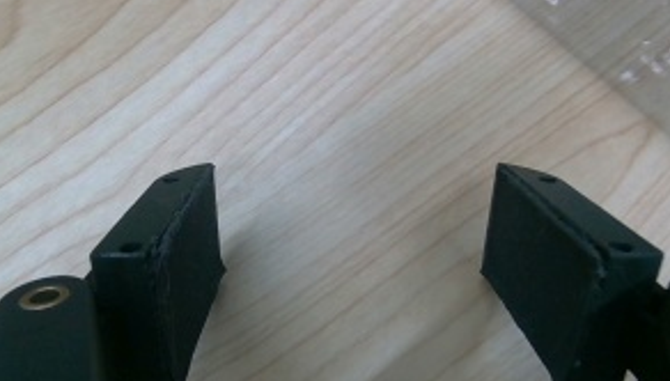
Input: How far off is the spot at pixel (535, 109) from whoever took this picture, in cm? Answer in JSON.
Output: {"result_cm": 12.9}
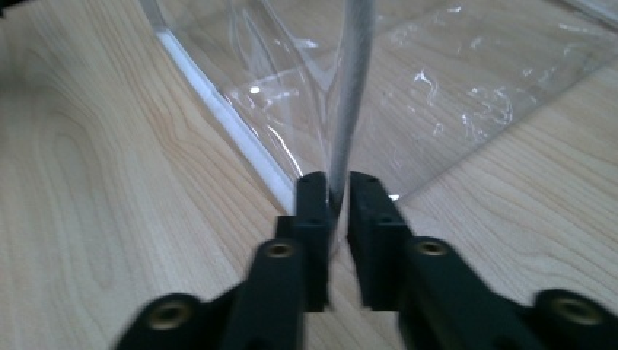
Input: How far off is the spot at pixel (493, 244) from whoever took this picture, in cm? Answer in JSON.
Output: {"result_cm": 13.8}
